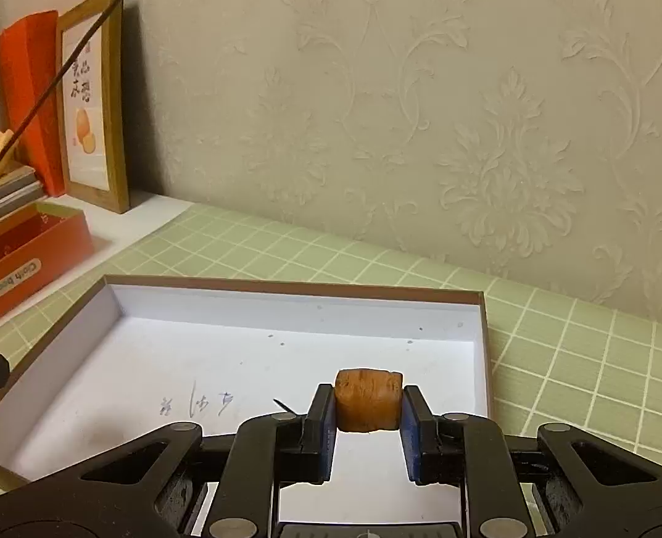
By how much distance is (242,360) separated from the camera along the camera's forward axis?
34.6cm

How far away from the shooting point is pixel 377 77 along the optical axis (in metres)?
0.418

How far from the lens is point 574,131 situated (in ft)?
1.083

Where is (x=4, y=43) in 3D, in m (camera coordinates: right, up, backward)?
(-0.696, 0.476, -0.704)

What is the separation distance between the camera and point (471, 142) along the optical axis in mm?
393

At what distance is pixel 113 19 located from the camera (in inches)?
21.43

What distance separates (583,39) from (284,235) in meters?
0.361

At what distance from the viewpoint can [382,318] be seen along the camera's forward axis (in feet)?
1.127

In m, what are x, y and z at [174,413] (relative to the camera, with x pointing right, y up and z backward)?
(-0.111, -0.100, -0.302)

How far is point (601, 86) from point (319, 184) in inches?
12.62

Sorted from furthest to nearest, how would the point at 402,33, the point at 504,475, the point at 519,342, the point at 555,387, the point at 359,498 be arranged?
the point at 402,33 → the point at 519,342 → the point at 555,387 → the point at 359,498 → the point at 504,475

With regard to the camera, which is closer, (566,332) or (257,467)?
(257,467)

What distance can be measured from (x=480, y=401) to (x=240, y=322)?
0.204 m

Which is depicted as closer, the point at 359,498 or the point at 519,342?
the point at 359,498

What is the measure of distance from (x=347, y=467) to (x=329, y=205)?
33.2 centimetres

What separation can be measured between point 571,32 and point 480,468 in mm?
352

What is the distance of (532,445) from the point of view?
8.4cm

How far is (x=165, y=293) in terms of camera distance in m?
0.383

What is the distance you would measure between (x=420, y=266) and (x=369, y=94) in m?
0.177

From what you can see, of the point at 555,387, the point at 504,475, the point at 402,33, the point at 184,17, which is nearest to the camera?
the point at 504,475

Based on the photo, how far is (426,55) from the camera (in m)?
0.378

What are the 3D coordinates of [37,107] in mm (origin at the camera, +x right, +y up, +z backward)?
(-301, 166, -382)

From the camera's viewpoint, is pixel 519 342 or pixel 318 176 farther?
pixel 318 176
